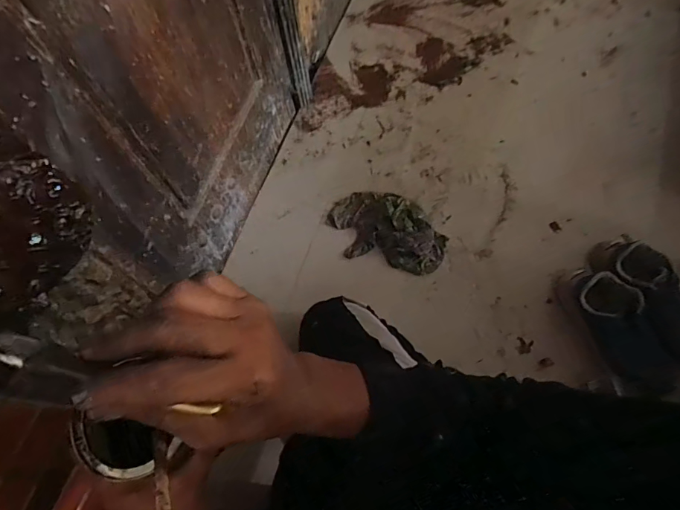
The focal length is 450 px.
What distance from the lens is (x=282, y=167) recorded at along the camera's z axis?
41.55 inches

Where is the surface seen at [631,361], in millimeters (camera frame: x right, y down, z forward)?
(547, 200, 843)

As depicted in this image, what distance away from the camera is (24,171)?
29.0 centimetres

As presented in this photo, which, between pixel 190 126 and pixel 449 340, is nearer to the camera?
pixel 190 126

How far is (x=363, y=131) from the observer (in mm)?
1073

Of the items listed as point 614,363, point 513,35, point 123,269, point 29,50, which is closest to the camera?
point 29,50

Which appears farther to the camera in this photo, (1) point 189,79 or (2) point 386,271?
(2) point 386,271

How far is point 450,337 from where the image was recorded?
89.6 centimetres

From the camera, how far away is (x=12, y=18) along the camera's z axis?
0.41 metres

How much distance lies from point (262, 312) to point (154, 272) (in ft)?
1.71

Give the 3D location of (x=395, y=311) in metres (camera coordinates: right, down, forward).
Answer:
(0.115, 0.118, 0.935)

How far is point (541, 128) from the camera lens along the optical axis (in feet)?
3.69

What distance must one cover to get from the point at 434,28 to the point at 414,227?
1.987 ft

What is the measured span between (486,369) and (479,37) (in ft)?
2.71

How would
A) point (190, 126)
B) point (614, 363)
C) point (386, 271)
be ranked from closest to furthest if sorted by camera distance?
point (190, 126), point (614, 363), point (386, 271)

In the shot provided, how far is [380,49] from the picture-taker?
1.16 m

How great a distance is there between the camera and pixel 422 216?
3.174 ft

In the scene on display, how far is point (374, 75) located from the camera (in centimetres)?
112.8

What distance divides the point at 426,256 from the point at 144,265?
0.54 metres

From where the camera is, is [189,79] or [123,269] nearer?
[123,269]

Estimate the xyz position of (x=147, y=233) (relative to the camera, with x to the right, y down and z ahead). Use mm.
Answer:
(-297, -33, 694)

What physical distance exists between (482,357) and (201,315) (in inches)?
28.82

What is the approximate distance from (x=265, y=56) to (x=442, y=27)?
555 millimetres
